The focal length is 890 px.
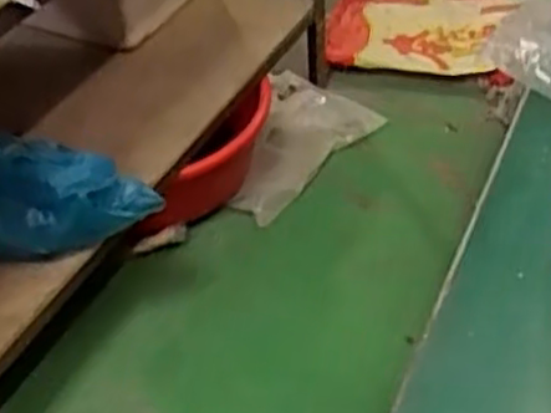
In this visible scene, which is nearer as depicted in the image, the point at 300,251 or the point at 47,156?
the point at 47,156

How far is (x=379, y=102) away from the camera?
172.1 cm

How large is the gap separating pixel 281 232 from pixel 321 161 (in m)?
0.175

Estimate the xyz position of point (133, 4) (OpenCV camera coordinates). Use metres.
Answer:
(-0.224, -0.320, 1.415)

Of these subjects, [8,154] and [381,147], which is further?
[381,147]

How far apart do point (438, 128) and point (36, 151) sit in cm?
79.0

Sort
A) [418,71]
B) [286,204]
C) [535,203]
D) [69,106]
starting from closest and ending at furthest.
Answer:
[535,203], [69,106], [286,204], [418,71]

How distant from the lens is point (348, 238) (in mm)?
1458

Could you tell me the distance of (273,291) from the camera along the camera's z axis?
1.387 meters

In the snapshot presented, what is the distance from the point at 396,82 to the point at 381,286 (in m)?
0.515

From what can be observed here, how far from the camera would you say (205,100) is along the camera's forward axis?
4.427ft

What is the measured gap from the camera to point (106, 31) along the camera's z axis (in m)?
1.457

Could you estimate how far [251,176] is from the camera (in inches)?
59.52

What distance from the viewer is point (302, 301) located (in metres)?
1.382

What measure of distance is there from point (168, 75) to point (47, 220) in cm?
35.5

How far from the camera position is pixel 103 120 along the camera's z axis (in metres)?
1.336

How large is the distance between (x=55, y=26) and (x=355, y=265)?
24.99 inches

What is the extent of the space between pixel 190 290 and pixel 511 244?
979 millimetres

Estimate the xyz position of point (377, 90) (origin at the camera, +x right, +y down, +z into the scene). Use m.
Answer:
(0.203, -0.231, 1.746)

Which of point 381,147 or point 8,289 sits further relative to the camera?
point 381,147

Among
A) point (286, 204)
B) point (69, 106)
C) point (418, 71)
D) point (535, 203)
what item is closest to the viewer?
point (535, 203)

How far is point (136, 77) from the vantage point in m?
1.388

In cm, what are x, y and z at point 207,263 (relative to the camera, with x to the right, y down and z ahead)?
(-10.7, 8.9, 140.9)
